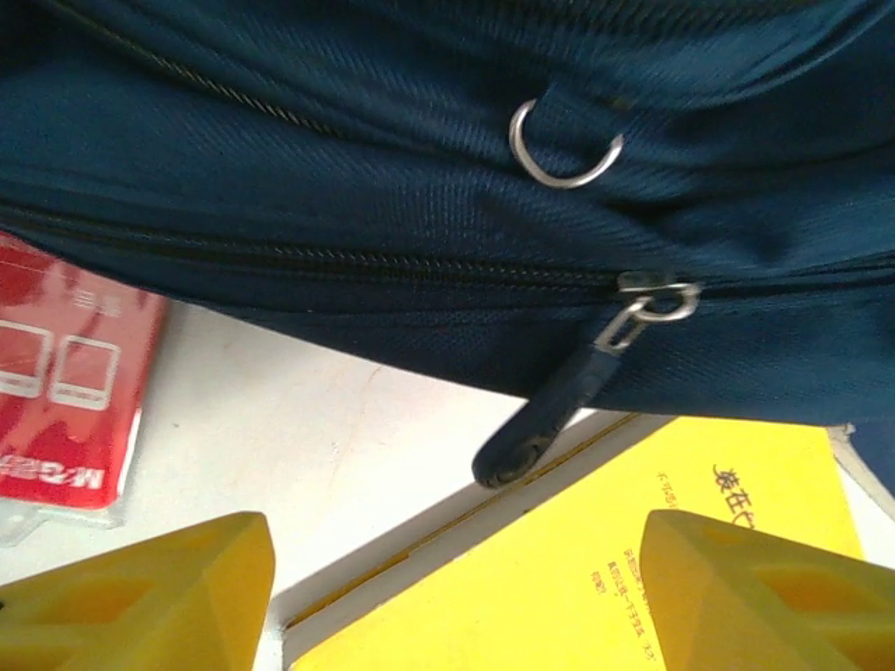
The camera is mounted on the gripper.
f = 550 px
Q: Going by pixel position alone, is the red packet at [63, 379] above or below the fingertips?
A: Above.
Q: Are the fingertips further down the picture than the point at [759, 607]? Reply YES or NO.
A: NO.
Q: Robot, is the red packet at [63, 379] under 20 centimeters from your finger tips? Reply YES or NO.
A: YES.
